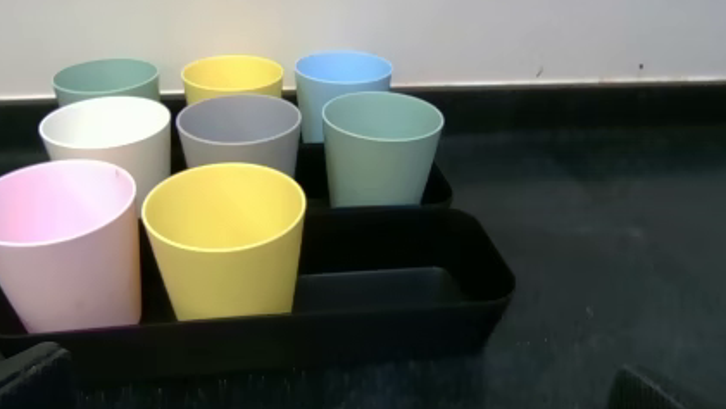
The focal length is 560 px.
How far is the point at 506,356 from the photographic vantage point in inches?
12.23

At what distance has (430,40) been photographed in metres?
0.497

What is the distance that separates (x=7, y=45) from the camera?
43.7 centimetres

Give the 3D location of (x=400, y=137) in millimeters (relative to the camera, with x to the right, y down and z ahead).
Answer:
(26, -48, 405)

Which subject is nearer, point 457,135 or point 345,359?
point 345,359

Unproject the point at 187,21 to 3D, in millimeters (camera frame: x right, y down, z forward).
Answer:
(-146, -151, 453)

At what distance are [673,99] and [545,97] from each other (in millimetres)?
137

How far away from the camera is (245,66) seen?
457mm

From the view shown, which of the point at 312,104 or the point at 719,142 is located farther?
the point at 719,142

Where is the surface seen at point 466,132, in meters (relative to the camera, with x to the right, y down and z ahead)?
(0.097, -0.068, 0.545)

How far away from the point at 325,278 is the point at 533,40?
311 millimetres

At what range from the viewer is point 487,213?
0.444 metres

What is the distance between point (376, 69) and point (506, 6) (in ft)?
0.422

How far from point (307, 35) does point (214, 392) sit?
31.3cm

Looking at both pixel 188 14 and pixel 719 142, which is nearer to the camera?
pixel 188 14

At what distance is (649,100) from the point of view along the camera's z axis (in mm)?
575

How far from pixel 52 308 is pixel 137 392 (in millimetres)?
60

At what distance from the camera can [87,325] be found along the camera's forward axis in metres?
0.261

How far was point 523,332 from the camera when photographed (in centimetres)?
32.8

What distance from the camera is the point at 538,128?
0.560 metres

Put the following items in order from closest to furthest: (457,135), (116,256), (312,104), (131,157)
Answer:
(116,256) → (131,157) → (312,104) → (457,135)

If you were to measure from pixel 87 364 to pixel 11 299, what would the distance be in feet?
0.156

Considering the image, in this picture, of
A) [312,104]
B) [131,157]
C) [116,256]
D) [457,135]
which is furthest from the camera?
[457,135]
